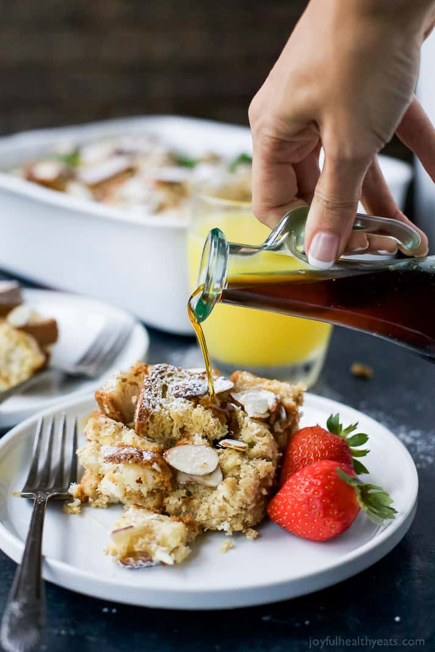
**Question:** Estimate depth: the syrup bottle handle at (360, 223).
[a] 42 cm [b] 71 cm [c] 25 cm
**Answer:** a

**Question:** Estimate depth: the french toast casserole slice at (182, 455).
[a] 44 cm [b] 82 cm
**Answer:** a

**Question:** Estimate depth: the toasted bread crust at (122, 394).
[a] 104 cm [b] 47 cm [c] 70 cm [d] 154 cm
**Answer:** b

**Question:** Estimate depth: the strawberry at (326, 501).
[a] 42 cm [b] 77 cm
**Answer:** a

